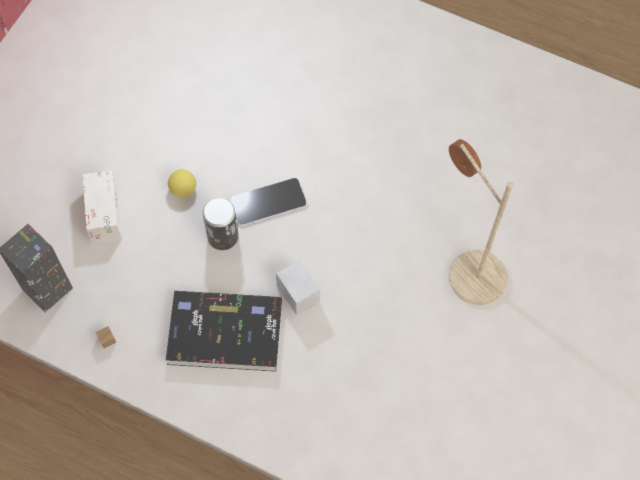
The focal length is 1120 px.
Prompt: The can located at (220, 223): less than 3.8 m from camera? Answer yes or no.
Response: Yes.

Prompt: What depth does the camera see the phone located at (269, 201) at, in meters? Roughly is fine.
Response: 2.4 m.

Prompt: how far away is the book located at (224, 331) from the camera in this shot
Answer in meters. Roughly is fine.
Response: 2.2 m.

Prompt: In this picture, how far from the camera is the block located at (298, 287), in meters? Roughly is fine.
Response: 2.2 m.

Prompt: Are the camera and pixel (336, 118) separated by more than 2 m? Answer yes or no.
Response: Yes.

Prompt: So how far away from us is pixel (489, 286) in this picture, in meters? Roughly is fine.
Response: 2.3 m.

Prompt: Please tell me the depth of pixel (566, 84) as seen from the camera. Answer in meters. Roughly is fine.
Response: 2.5 m.

